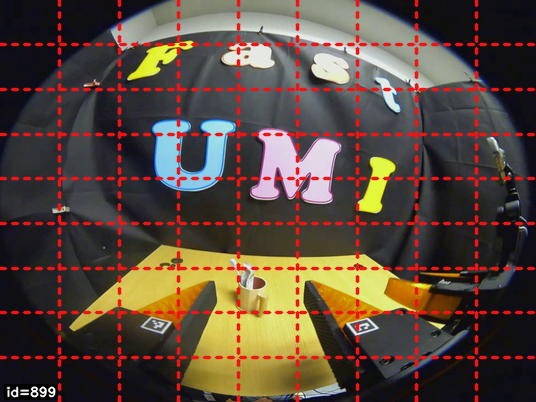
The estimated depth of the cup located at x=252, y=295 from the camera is 406 mm.
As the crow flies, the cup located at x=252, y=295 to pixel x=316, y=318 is 367 mm.
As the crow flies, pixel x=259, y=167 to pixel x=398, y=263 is 1086 mm.
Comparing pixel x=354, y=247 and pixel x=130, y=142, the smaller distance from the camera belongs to pixel x=130, y=142.
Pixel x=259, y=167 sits 685 mm from the camera.
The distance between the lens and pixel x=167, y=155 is 609 mm.
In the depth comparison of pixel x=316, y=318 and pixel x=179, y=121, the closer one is pixel x=316, y=318.
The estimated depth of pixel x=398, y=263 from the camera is 862 mm.
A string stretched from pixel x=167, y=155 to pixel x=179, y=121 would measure 163 mm.
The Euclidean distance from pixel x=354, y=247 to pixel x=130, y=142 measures 1216 mm.
